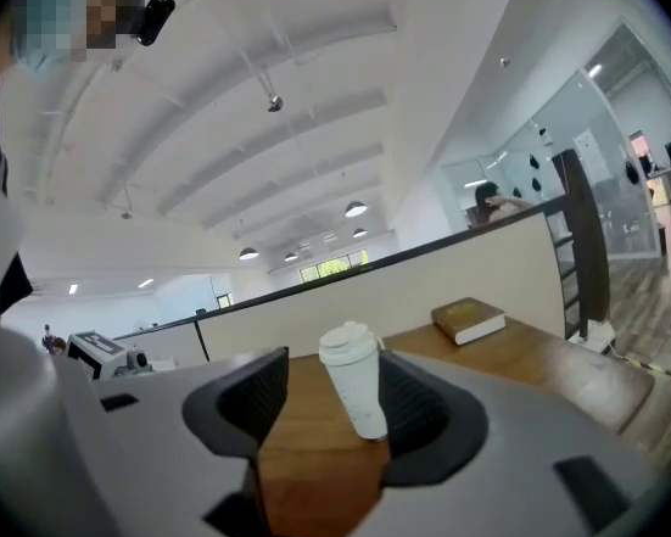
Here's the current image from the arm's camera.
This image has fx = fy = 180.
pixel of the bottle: (354, 380)
